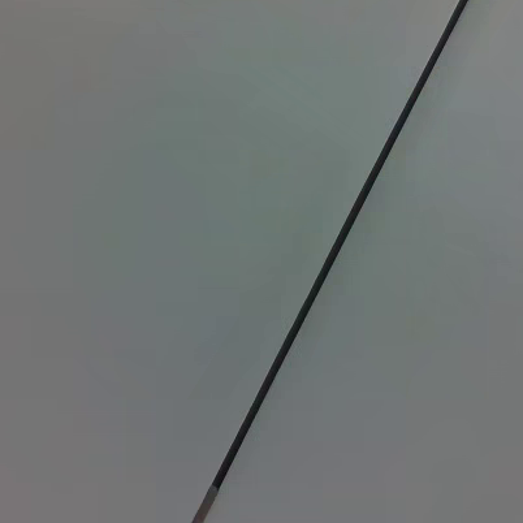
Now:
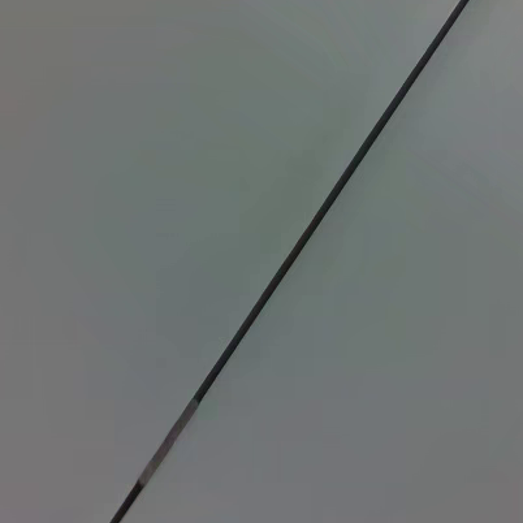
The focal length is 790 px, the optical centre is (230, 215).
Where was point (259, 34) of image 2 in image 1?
[235, 112]
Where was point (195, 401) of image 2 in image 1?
[214, 487]
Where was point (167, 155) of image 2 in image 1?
[156, 243]
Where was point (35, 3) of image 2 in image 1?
[10, 107]
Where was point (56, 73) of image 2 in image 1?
[38, 174]
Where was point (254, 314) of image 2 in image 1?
[262, 393]
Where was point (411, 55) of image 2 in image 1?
[388, 115]
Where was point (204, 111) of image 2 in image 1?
[189, 194]
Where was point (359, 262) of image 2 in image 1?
[362, 328]
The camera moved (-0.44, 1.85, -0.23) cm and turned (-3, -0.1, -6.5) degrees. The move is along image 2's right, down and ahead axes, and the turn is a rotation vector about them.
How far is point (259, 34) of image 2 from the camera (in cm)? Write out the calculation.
Match in image 1: (235, 112)
Lens distortion: small
Corrected for the turn = (235, 112) rotated by (3, 0.1, 6.5) degrees = (251, 71)
Shift in y = 71 − 34 = 37 px
Pixels from centre = 71 − 215 = -144 px
Depth = (focal length × move down − pixels from centre × move ahead) ÷ shift = (790 × 1.85 − (-144) × (-0.23)) ÷ 37 = (1461.5 − 33.12) ÷ 37 = 1428.38 ÷ 37 = 38.6 cm
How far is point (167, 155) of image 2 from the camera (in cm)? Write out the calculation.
Match in image 1: (156, 243)
Lens distortion: small
Corrected for the turn = (156, 243) rotated by (3, 0.1, 6.5) degrees = (157, 193)
Shift in y = 193 − 155 = 38 px
Pixels from centre = 193 − 215 = -22 px
Depth = (focal length × move down − pixels from centre × move ahead) ÷ shift = (790 × 1.85 − (-22) × (-0.23)) ÷ 38 = (1461.5 − 5.06) ÷ 38 = 1456.44 ÷ 38 = 38.3 cm
